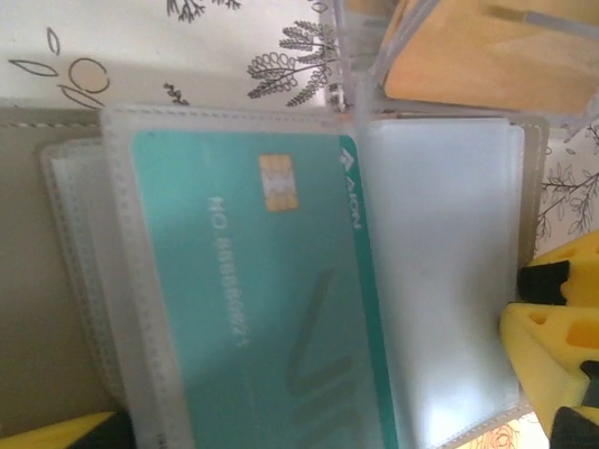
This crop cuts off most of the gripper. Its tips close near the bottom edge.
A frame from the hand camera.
The vertical component of the teal credit card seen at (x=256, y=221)'s offset from the gripper axis, in the wrist image, is forty-two millimetres up.
Relative to my fingers, the teal credit card is on my left.
In this image, the depth of the teal credit card is roughly eighty-nine millimetres.
